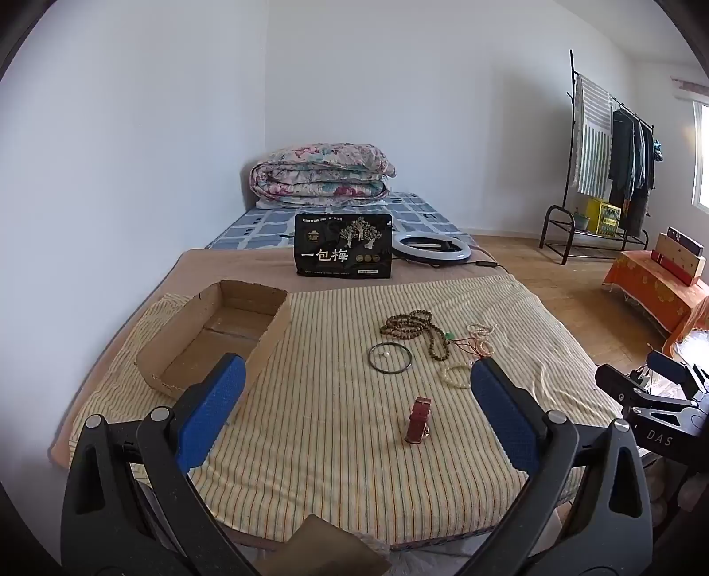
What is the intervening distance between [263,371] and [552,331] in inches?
22.45

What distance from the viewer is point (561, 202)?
1.90m

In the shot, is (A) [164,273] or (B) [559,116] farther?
(B) [559,116]

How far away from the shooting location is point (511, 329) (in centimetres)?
48.4

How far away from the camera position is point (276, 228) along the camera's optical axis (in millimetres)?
1047

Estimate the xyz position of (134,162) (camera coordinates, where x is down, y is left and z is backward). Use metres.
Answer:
(-0.286, 0.541, -0.456)

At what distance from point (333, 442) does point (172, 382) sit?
0.27 meters

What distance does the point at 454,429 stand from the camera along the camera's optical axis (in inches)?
11.89

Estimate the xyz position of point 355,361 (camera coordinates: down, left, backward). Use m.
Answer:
(0.130, 0.000, -0.418)

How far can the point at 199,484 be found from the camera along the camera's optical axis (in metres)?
0.21

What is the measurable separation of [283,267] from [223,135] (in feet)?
2.45

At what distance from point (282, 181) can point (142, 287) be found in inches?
37.02

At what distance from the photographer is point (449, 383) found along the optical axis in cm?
37.3

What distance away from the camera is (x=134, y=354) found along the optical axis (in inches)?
14.76

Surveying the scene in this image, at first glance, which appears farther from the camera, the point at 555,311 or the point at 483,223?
the point at 483,223

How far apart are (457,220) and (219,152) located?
1.72m

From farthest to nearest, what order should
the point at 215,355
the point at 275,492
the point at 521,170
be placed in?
the point at 521,170 → the point at 215,355 → the point at 275,492

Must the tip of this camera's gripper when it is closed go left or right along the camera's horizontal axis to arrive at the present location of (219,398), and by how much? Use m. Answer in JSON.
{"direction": "left", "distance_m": 0.049}

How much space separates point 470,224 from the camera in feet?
6.59

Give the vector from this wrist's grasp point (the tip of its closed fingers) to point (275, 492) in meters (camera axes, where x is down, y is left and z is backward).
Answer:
(0.202, 0.089, -0.094)

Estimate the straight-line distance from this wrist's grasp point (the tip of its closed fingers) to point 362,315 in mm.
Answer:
402

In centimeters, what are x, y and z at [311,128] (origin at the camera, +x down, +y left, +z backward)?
(-100.9, 29.3, -161.2)

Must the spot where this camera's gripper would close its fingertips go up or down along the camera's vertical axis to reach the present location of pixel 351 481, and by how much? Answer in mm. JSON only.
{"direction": "down", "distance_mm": 192}

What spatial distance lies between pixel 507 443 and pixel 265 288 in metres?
0.48

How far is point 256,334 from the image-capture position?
45.7 centimetres

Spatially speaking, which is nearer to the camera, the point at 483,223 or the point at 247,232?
the point at 247,232

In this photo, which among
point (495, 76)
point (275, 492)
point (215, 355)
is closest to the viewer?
point (275, 492)
